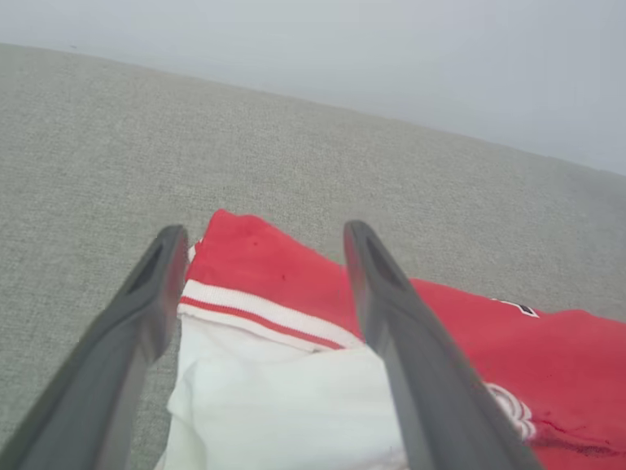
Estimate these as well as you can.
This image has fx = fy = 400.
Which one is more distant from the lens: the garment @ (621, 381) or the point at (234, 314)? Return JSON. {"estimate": "garment @ (621, 381)"}
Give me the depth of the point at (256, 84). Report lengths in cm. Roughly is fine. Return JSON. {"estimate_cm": 57}
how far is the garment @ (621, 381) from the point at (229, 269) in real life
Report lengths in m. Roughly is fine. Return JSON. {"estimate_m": 0.24}
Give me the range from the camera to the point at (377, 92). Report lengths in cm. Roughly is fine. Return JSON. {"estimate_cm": 59}
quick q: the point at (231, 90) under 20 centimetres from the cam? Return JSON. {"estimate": false}
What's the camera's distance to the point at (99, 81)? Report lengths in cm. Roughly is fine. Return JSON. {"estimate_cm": 34}
